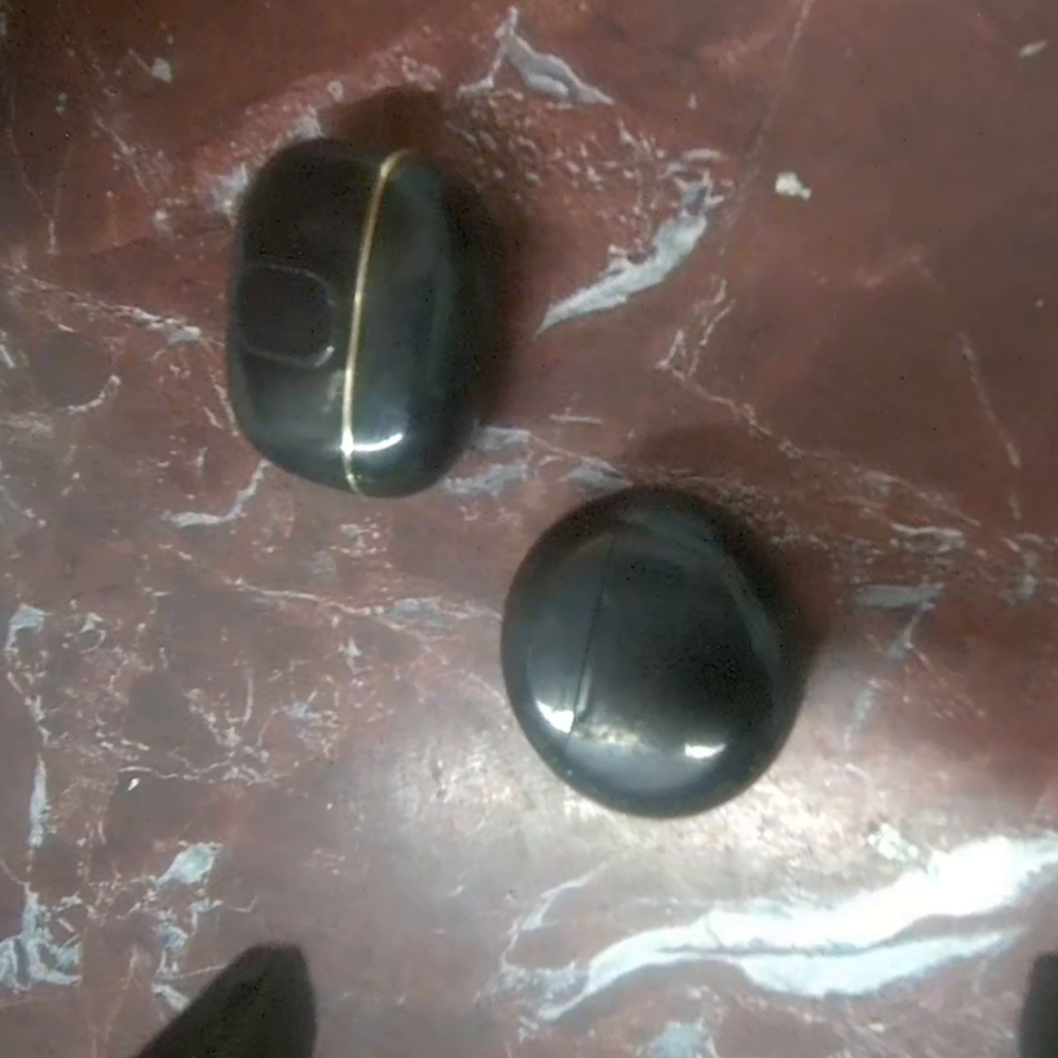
Please work out how wide the squarish gold-lined black case at pixel 361,321 is.
=> 4.2 centimeters
How wide is the round black case at pixel 651,649, so I know how far to open the claw?
=> 4.7 centimeters
